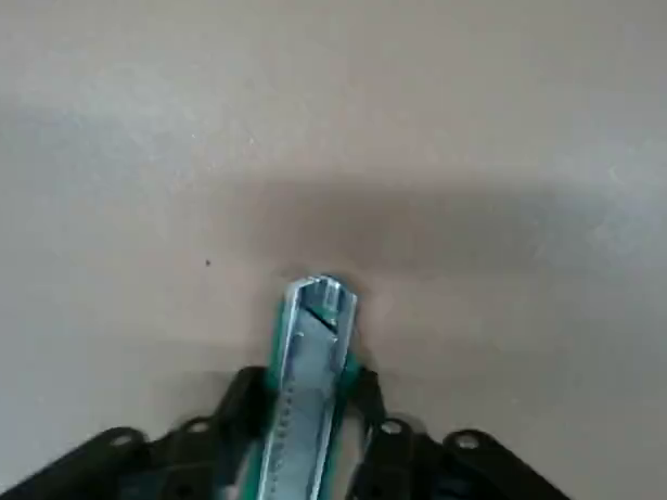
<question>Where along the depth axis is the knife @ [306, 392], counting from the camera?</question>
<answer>14.1 centimetres</answer>
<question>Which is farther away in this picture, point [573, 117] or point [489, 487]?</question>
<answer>point [573, 117]</answer>
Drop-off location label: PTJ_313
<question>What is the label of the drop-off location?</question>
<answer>The drop-off location label is PTJ_313.</answer>
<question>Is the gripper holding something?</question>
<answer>Yes, the gripper is holding an object between its fingers.</answer>
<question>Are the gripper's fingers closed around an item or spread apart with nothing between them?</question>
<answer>They are closed around an item.</answer>
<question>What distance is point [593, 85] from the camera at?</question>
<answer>14.2 centimetres</answer>
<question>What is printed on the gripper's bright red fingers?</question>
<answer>The gripper's fingers are black, not red.</answer>
